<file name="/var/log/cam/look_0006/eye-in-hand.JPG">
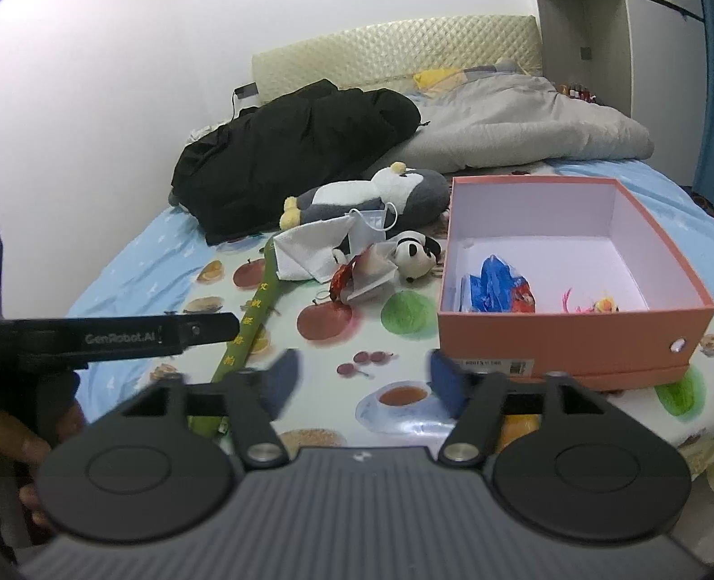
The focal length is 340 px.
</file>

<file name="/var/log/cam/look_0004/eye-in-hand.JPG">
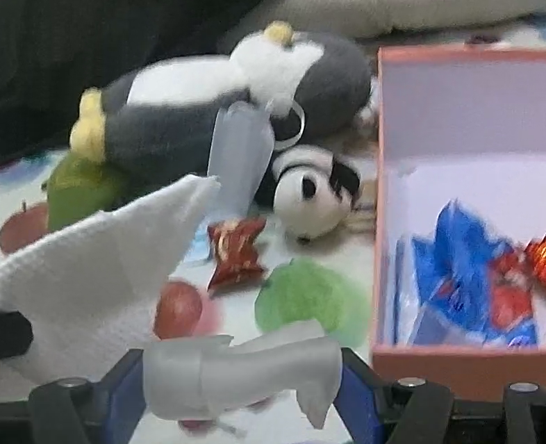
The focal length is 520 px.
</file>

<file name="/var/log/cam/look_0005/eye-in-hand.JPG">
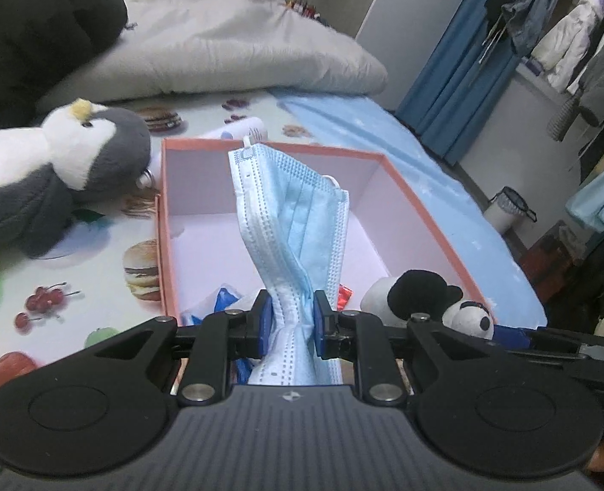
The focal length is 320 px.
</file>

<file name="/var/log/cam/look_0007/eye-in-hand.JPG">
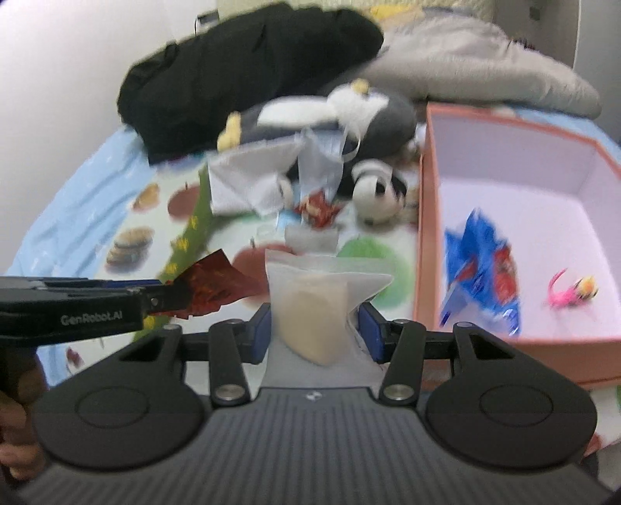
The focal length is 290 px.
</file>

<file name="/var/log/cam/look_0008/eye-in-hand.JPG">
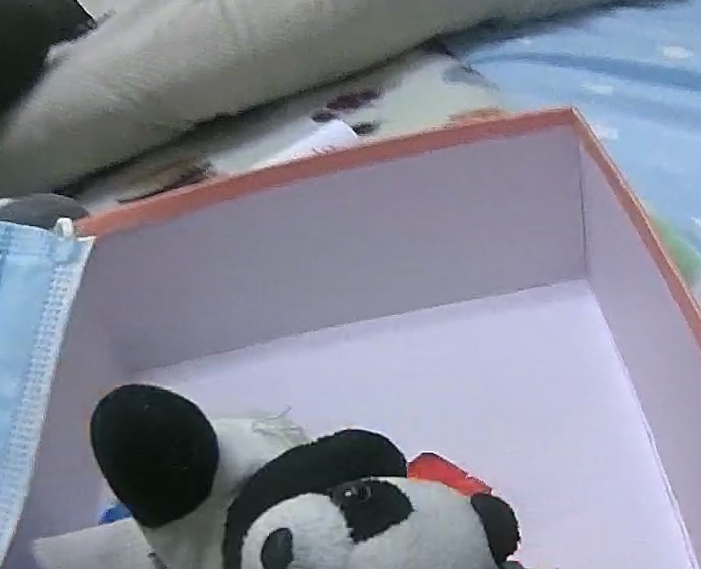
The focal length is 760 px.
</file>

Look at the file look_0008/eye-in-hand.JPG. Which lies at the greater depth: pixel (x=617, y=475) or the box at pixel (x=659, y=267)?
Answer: Pixel (x=617, y=475).
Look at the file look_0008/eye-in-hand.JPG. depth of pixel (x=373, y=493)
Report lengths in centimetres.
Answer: 11.5 cm.
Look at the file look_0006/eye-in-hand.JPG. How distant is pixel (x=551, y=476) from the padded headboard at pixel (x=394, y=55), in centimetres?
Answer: 216.7 cm.
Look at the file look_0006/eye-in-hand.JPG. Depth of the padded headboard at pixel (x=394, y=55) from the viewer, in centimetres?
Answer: 165.3 cm.
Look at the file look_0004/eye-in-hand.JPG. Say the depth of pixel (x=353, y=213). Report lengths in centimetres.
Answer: 47.7 cm.
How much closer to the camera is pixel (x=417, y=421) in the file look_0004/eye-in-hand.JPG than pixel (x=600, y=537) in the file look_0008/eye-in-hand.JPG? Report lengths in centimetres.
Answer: 23.7 cm.
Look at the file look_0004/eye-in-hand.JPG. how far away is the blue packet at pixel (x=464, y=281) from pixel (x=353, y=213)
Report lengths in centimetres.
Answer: 15.9 cm.
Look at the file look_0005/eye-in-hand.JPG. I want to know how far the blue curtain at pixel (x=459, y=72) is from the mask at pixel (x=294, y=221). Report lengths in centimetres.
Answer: 227.3 cm.
